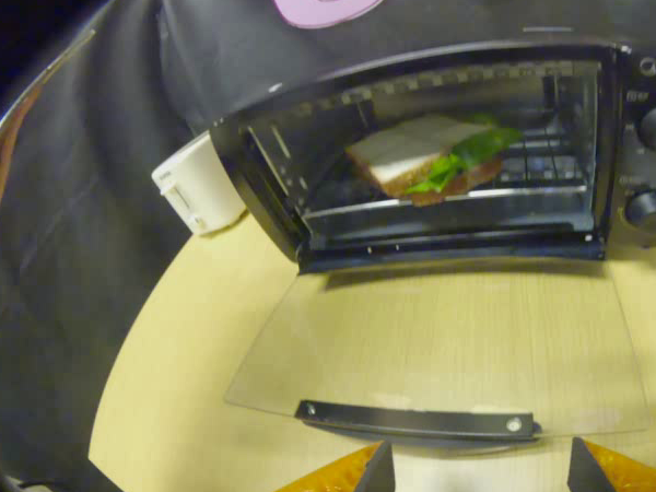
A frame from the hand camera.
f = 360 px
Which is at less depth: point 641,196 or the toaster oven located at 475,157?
point 641,196
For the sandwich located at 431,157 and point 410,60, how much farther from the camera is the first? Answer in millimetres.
58 millimeters
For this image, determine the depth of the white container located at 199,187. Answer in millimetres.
539 millimeters
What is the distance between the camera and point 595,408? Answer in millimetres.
148 millimeters
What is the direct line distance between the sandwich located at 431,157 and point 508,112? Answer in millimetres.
221 millimeters
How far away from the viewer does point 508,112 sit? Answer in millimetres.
377 millimeters
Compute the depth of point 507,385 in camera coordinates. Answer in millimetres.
192 millimeters
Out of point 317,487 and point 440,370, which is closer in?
point 317,487
